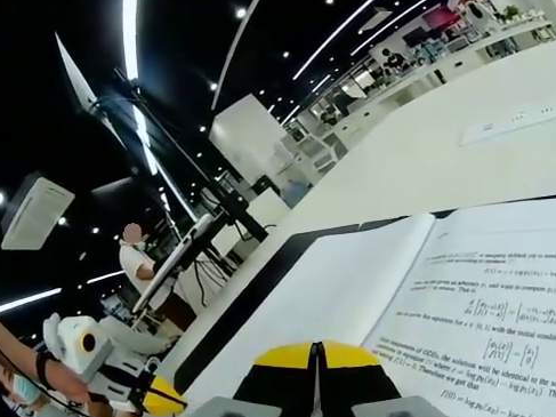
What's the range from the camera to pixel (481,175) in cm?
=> The distance from the camera to pixel (481,175) comes out to 15 cm.
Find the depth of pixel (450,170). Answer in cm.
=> Seen from the camera, pixel (450,170) lies at a depth of 19 cm.
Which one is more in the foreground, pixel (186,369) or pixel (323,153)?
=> Checking pixel (186,369) against pixel (323,153), the one with less depth is pixel (186,369).
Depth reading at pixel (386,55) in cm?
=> The estimated depth of pixel (386,55) from the camera is 436 cm.
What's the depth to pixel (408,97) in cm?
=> The depth at pixel (408,97) is 238 cm.
